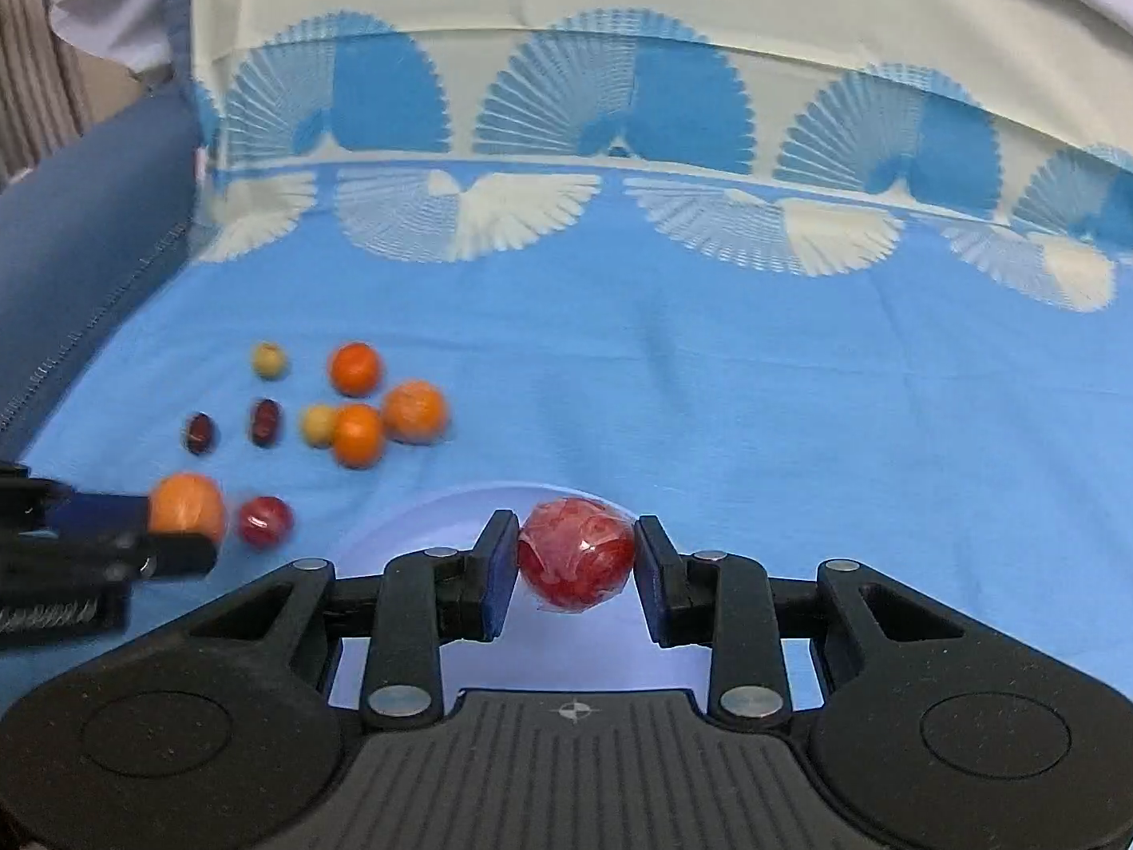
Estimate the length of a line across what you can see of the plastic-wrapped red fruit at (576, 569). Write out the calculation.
Physical size ≈ 2.8 cm
Edge pixels: (576, 498), (576, 611)
Size in the image = 611 - 498 = 113 px
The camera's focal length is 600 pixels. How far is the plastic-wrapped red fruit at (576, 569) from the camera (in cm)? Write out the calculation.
Distance from the camera = focal length * physical size / size in the image = 600 * 2.8 / 113 = 14.9 cm
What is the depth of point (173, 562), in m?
0.166
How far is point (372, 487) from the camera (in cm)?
33.1
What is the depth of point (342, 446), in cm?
33.2
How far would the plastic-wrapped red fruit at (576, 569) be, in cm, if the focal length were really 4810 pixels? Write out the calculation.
Distance from the camera = focal length * physical size / size in the image = 4810 * 2.8 / 113 = 119.2 cm
